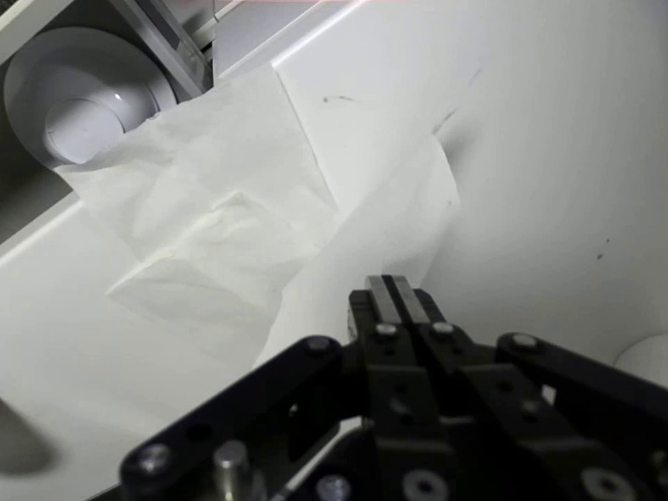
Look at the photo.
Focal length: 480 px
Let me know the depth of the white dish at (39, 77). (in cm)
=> 41.7 cm.
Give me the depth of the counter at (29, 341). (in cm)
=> 37.8 cm.
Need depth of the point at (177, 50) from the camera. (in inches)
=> 15.8 in.
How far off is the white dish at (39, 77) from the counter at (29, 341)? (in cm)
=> 23.9 cm.
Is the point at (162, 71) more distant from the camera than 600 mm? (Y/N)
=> N.
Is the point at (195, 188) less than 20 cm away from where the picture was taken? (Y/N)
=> N.
